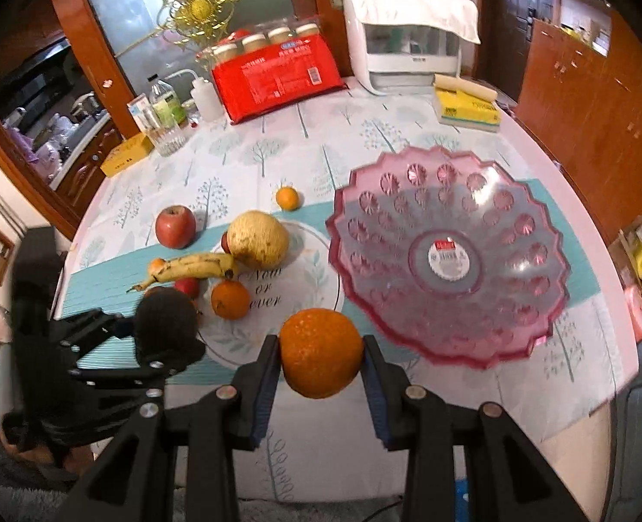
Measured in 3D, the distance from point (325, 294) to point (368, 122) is 36.7 cm.
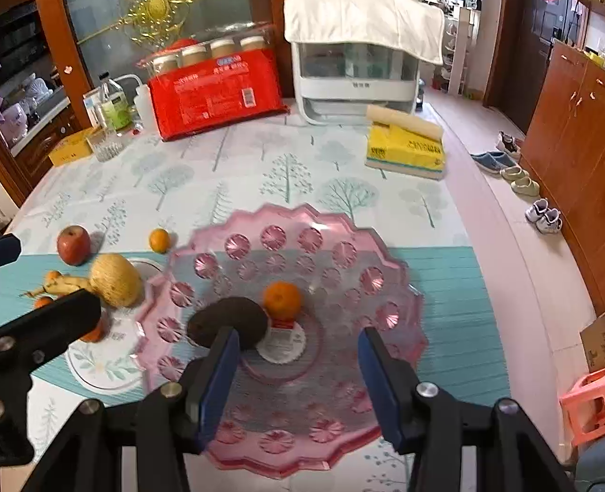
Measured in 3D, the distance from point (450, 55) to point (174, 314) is 327.1 cm.
